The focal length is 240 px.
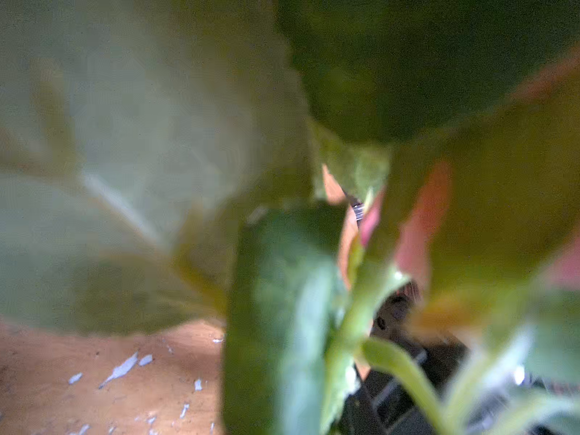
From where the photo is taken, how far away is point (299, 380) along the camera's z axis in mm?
65

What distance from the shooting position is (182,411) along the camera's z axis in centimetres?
14.1

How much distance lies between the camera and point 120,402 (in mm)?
119

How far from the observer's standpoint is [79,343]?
4.46 inches

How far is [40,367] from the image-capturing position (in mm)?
102

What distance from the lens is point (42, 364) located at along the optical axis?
0.10m

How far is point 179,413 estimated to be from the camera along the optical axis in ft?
0.46

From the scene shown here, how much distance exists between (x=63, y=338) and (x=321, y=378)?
0.357 feet

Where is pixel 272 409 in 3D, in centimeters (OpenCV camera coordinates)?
(-0.4, 4.6, 6.3)

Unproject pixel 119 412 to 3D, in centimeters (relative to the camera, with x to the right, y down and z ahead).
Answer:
(-7.6, 8.3, 11.8)

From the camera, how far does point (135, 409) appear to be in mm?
123

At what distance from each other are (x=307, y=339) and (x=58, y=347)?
4.23 inches

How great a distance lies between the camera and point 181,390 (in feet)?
0.47

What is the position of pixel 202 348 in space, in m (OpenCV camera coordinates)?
(-0.055, 0.079, 0.163)
